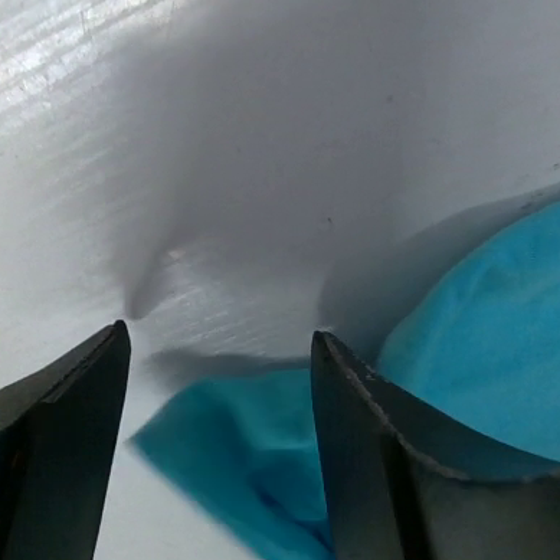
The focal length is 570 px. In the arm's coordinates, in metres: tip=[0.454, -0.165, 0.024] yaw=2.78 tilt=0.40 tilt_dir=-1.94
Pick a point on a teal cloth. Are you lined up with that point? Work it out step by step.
Teal cloth: at (554, 341)
Where the gripper would land: (220, 319)
Offset right in the picture: about 0.095 m
Offset up in the picture: about -0.005 m
Picture right, in the arm's axes = (cos(yaw), sin(yaw)) = (cos(2.78), sin(2.78)) = (-0.935, 0.354)
Picture up, in the arm's axes = (-sin(yaw), cos(yaw)) = (-0.354, -0.935)
Move = offset right * picture right + offset up * picture up = 0.095 * (-0.935, 0.354) + (-0.005) * (-0.354, -0.935) = (-0.087, 0.038) m
Target = tip + move = (0.454, -0.165) + (-0.087, 0.038) = (0.367, -0.127) m
Distance to move = sqrt((-0.087)^2 + 0.038^2) = 0.095 m
Lined up (within 0.02 m)? 0.095 >= 0.02, so no
